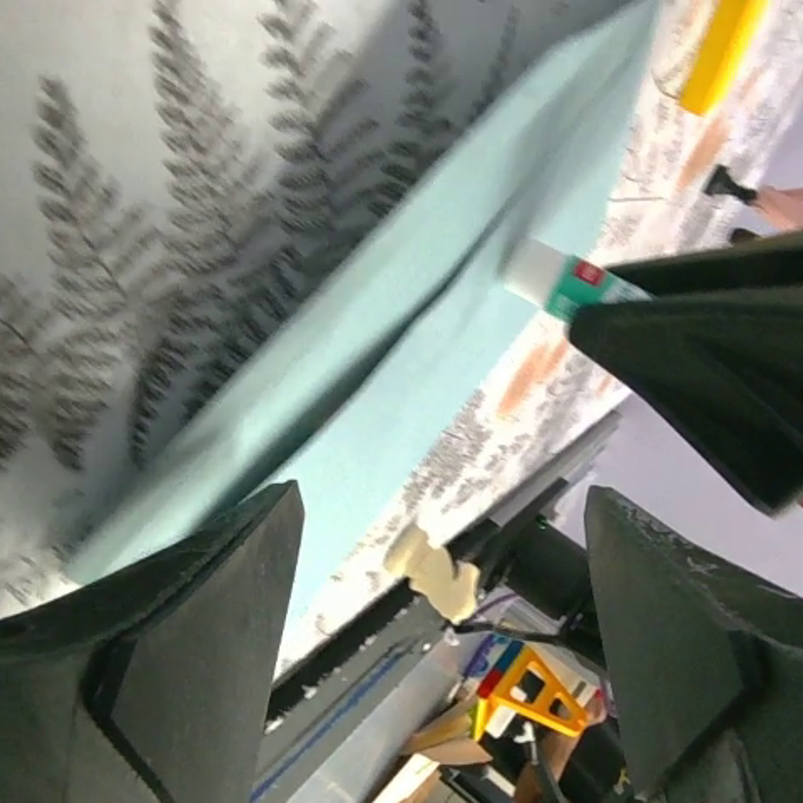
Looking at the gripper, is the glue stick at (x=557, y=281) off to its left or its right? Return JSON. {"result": "right"}
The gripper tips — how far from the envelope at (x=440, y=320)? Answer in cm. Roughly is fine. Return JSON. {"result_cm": 7}
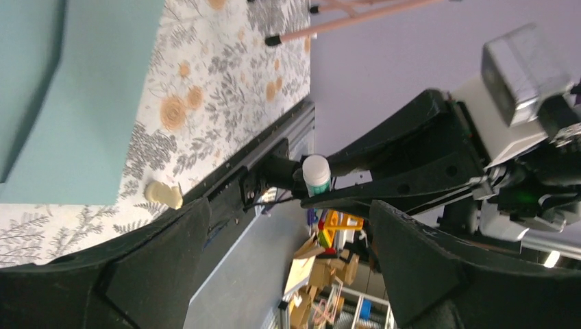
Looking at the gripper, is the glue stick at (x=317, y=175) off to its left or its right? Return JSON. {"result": "right"}
